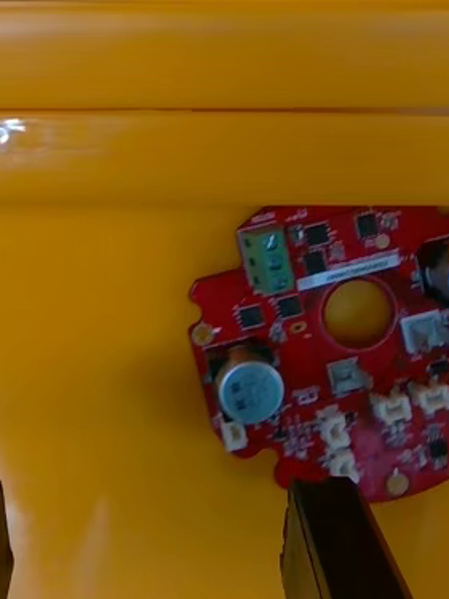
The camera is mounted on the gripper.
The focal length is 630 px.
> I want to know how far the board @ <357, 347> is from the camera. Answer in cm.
18.1 centimeters from the camera.
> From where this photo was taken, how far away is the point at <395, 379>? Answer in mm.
About 182 millimeters.
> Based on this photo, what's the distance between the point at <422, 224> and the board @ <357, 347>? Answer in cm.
I'd say 3.8 centimeters.
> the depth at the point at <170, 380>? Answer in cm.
Somewhere near 18.5 centimeters.
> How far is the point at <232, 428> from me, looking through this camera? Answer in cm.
That's 17.5 centimeters.
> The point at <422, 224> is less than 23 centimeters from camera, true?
Yes
